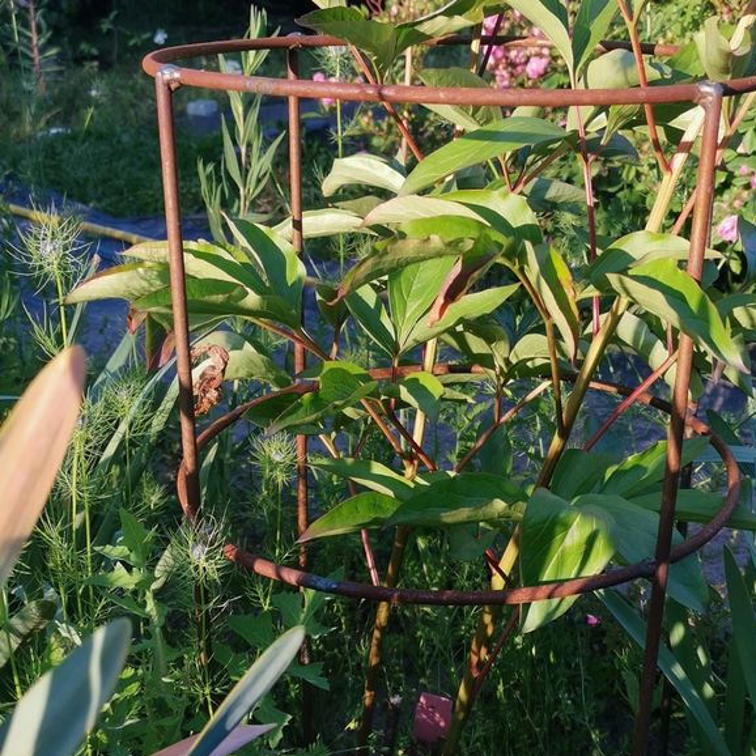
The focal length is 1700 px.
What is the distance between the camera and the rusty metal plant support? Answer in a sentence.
Its depth is about 1.28 meters.
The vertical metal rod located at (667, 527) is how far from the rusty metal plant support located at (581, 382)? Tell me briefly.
Approximately 0.13 meters.
